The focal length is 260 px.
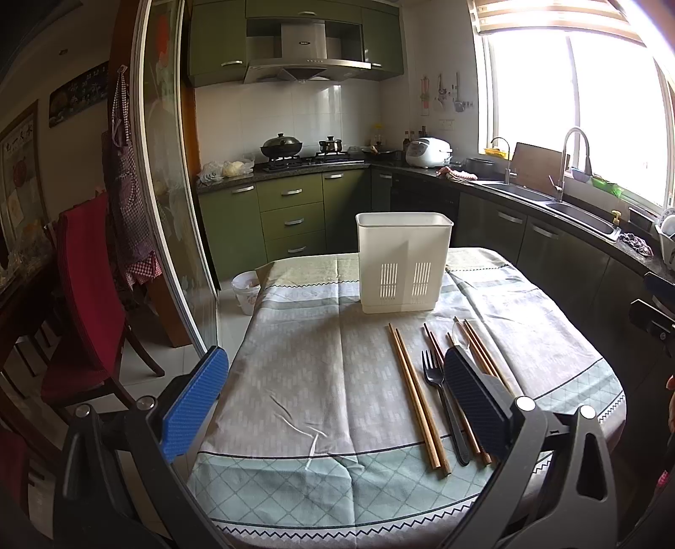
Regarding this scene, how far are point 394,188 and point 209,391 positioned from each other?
1734 millimetres

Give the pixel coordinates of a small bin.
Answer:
(247, 292)

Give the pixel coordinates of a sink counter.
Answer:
(565, 207)

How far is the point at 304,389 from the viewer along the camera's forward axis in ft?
1.010

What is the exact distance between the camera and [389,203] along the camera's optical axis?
5.716 feet

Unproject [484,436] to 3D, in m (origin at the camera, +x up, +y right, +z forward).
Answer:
(-0.055, 0.051, 0.066)

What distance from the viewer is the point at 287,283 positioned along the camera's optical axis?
535 millimetres

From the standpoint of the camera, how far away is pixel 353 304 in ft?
1.509

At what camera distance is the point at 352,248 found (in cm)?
214.0

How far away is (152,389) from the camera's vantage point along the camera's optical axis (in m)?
1.023

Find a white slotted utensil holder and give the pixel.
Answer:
(403, 264)

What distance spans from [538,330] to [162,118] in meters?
1.405

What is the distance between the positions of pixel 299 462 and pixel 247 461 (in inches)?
2.25

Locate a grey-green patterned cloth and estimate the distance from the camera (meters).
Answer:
(321, 380), 0.318 meters

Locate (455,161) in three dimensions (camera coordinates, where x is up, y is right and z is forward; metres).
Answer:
(0.816, 0.849, 1.570)

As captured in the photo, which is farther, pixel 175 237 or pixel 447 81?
pixel 447 81

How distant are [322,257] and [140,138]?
635 mm

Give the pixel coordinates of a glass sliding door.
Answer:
(169, 190)

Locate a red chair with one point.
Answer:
[89,287]

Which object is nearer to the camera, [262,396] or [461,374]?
[461,374]

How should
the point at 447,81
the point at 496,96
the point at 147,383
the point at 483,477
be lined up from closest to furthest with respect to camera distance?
the point at 483,477, the point at 147,383, the point at 496,96, the point at 447,81

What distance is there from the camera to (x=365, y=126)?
2.192m

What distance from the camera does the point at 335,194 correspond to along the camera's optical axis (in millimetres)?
1847
